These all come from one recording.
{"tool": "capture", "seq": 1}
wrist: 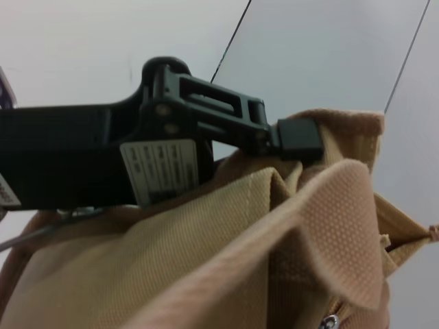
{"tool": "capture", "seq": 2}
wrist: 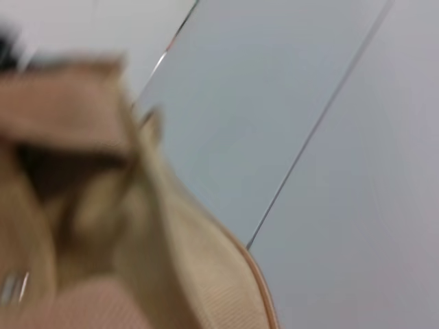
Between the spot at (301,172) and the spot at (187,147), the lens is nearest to the spot at (301,172).
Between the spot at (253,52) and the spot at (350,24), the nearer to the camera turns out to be the spot at (350,24).
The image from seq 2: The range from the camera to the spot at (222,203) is 59.9 cm.
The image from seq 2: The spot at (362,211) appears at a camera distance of 48.7 cm.
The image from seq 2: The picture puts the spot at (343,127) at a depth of 54.2 cm.
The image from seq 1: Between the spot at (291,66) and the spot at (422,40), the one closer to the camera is the spot at (422,40).
